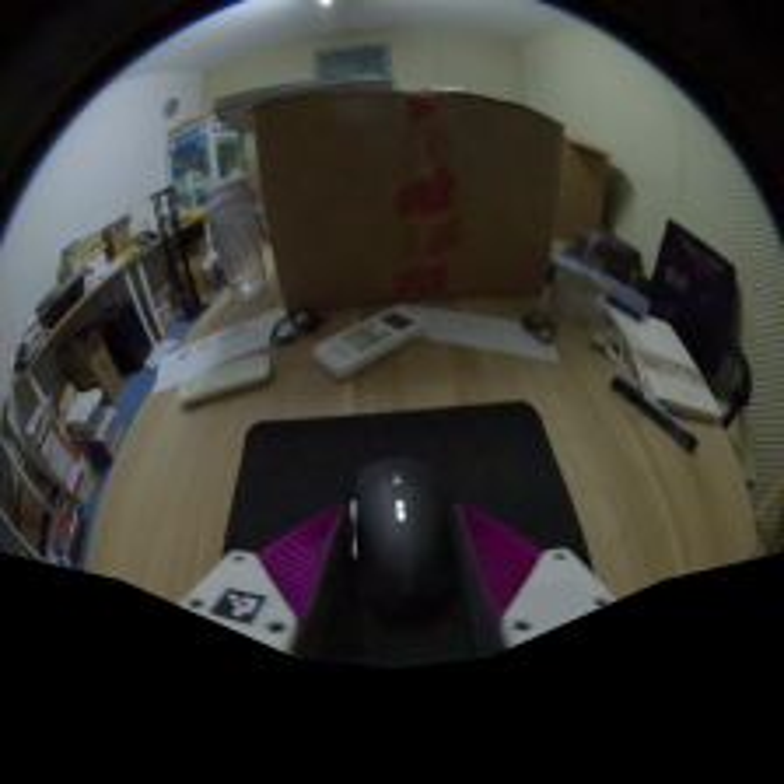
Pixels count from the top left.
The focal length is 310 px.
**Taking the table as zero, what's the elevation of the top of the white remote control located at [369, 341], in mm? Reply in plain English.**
It reaches 21 millimeters.

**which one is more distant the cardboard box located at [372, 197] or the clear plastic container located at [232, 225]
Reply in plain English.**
The farther one is the clear plastic container.

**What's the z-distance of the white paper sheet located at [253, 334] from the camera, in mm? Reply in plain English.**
The white paper sheet located at [253, 334] sits about 385 millimeters away.

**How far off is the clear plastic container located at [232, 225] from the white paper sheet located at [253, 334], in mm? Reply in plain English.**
approx 189 millimeters

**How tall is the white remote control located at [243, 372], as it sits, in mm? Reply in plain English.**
It's 17 millimeters tall.

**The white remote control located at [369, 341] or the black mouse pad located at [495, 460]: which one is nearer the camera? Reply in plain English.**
That would be the black mouse pad.

